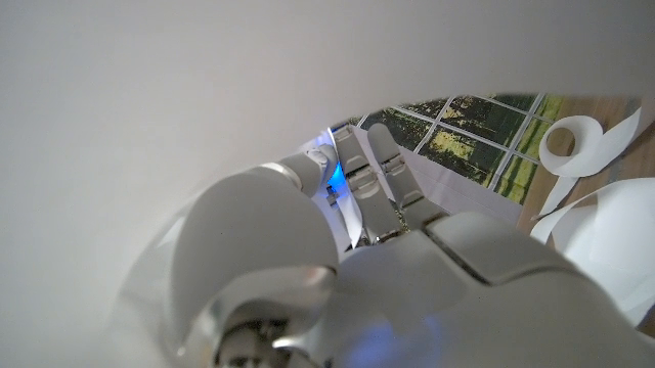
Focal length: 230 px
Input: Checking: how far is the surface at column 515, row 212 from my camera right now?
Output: 540 millimeters.
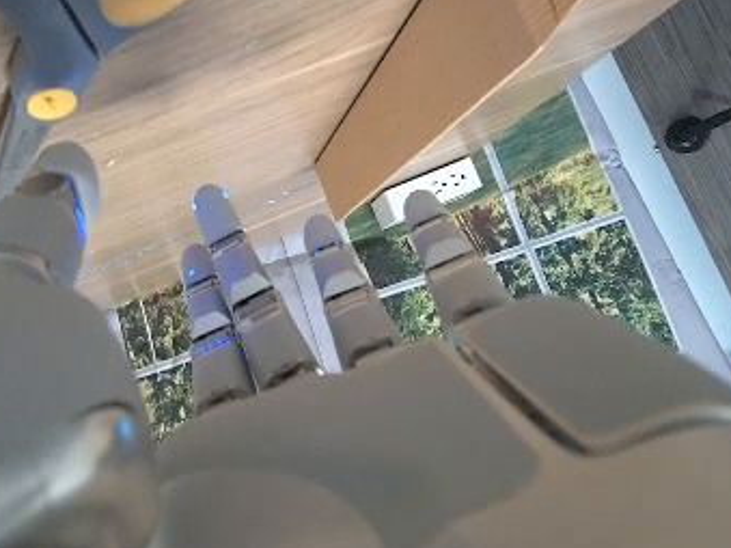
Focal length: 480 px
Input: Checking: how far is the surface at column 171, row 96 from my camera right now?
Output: 202 millimeters.
